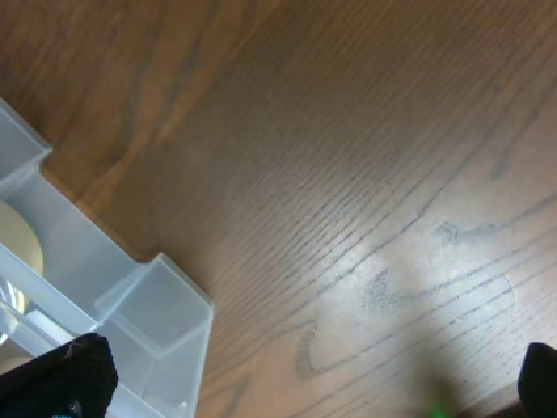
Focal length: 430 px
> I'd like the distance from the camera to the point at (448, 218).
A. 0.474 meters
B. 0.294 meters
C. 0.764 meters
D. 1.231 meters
B
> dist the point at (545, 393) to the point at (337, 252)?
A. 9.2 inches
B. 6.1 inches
A
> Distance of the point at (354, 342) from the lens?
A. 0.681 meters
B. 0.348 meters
B
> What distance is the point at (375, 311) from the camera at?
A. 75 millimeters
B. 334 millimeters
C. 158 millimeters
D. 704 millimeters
B
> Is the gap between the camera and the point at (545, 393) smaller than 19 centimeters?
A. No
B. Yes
B
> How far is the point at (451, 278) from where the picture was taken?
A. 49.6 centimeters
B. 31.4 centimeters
B
